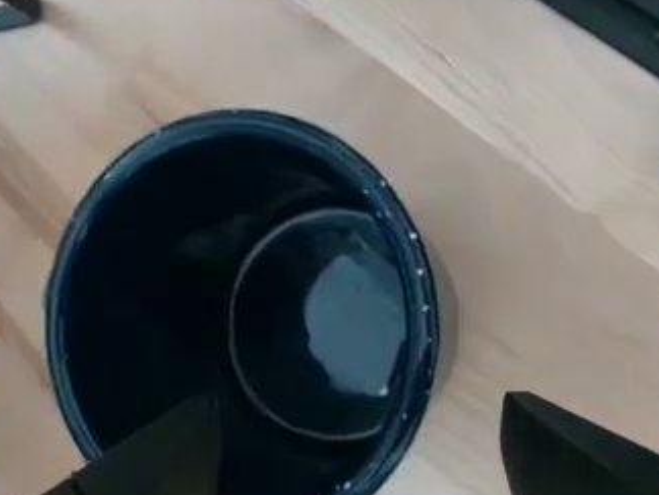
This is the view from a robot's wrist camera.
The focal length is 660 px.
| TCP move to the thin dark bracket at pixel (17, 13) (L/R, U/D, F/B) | 13.9 centimetres to the left; 8.1 centimetres up; 22.2 centimetres forward |
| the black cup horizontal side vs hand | left |
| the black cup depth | 24.2 centimetres |
